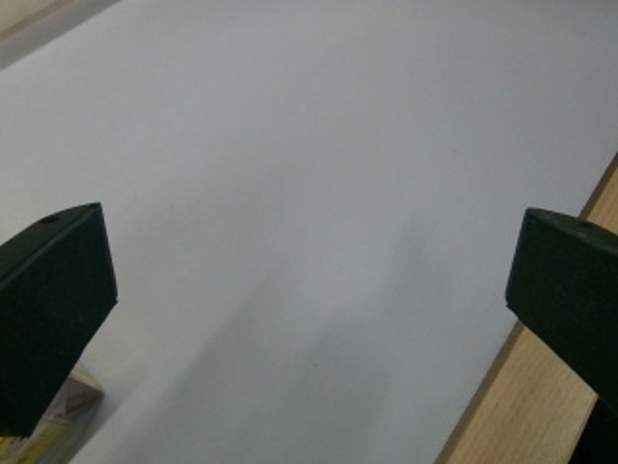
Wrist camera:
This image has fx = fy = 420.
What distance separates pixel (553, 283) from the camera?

0.084 m

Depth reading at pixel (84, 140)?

0.174 m

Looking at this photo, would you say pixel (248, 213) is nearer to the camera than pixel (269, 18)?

yes

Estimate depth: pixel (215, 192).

0.160 m

